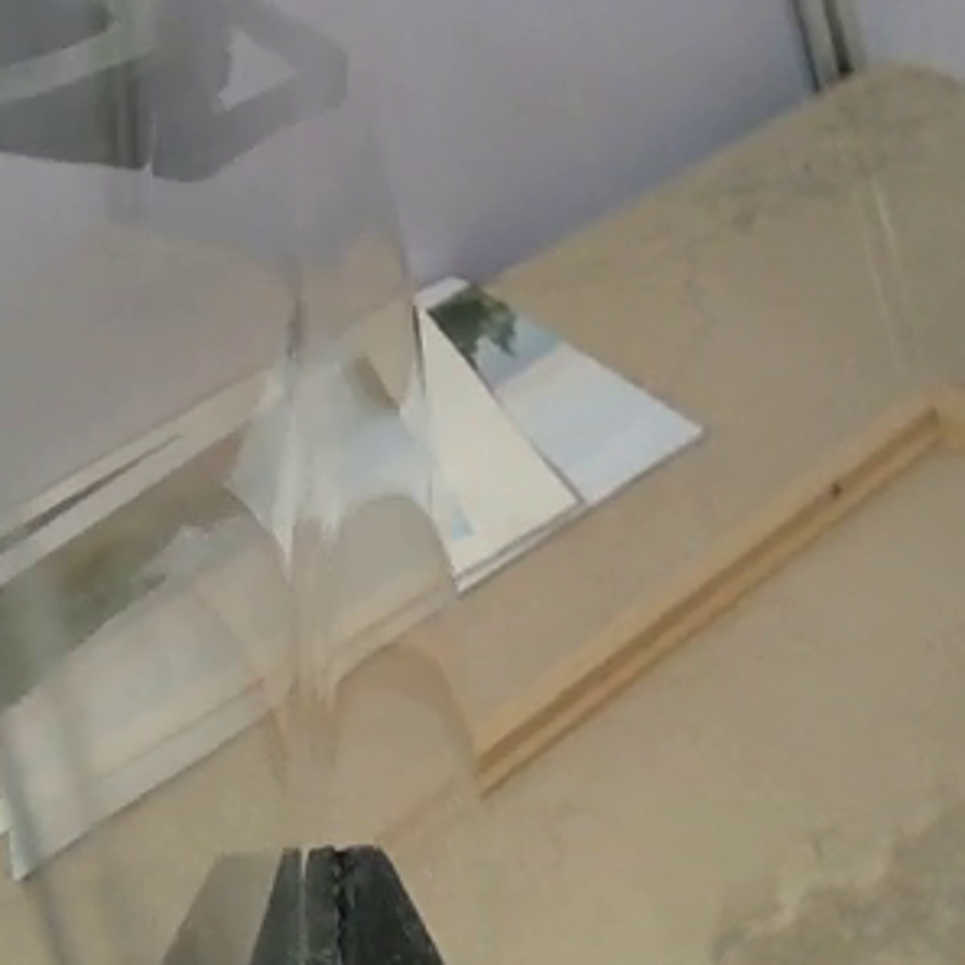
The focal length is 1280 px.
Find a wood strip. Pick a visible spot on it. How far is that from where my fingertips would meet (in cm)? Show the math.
Where the fingertips would meet: at (304, 923), depth ≈ 9.6 cm
Wood strip: at (898, 440), depth ≈ 55.4 cm
Forward = object depth − fingertip depth = 55.4 − 9.6 = 45.8 cm
Right of the fingertips ≈ 26.2 cm
Down from the fingertips ≈ -5.1 cm
Straight-line distance = √(forward² + right² + down²) = √(45.8² + 26.2² + (-5.1)²) = 53.0 cm
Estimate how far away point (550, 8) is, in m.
0.800
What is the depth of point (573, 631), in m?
0.560
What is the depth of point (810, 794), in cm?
44.9
